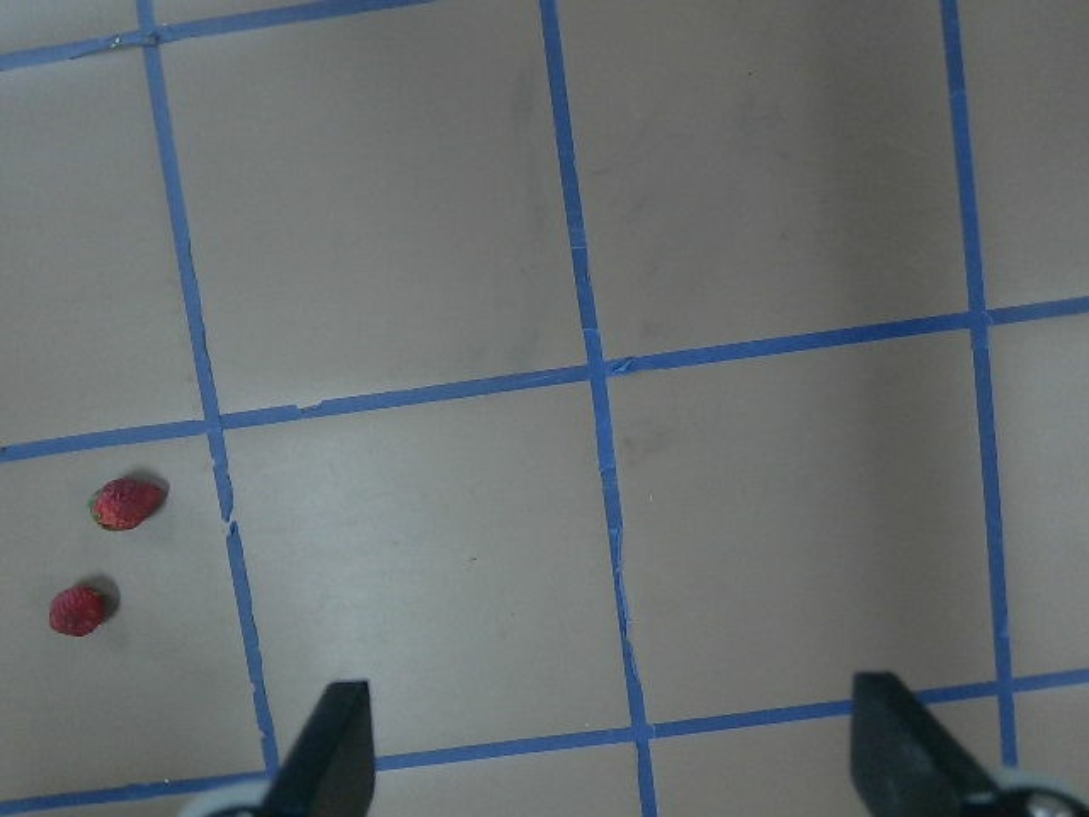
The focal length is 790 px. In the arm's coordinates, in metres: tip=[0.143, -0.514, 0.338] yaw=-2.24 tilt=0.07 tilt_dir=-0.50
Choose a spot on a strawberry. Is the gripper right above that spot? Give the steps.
Strawberry: at (126, 501)
Where the gripper would land: (578, 483)
Error right in the picture ≈ -0.274 m
Error up in the picture ≈ -0.003 m
Picture right, in the arm's axes = (cos(yaw), sin(yaw)) = (cos(-2.24), sin(-2.24)) = (-0.620, -0.784)
Picture up, in the arm's axes = (-sin(yaw), cos(yaw)) = (0.784, -0.620)
Move = error right × picture right + error up × picture up = -0.274 × (-0.620, -0.784) + (-0.003) × (0.784, -0.620) = (0.168, 0.217) m
Goal = tip + move = (0.143, -0.514) + (0.168, 0.217) = (0.311, -0.297) m
Distance to move = √(0.168² + 0.217²) = 0.274 m
Lined up (within 0.02 m)? 0.274 ≥ 0.02, so no
